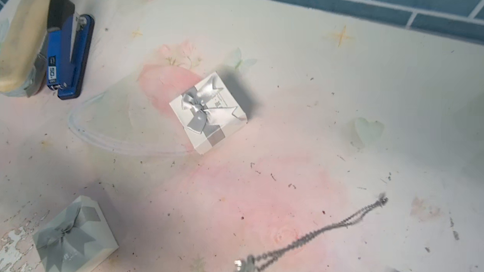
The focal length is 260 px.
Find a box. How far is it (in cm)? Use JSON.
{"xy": [207, 111], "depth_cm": 32.9}
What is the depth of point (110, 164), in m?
0.37
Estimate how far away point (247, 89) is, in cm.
37.0
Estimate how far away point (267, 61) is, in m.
0.38
